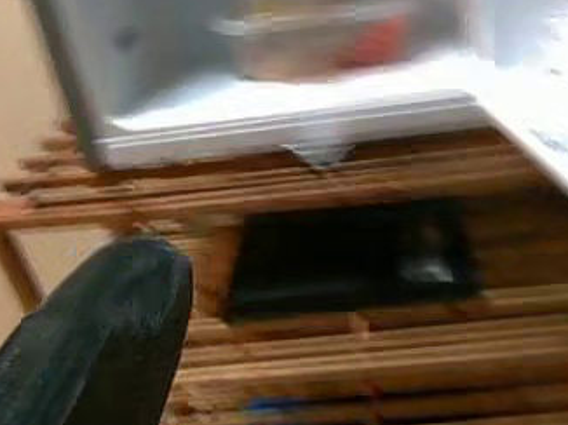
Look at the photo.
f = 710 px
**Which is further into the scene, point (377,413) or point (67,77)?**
point (377,413)

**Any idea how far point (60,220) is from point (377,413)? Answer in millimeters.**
423 millimeters

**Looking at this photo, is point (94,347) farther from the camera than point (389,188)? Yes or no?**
no

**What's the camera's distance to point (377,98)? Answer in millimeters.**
574 millimeters

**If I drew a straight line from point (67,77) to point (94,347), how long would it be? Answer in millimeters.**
529 millimeters

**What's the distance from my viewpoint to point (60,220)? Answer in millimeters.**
592 millimeters

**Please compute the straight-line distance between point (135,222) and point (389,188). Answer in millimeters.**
216 millimeters

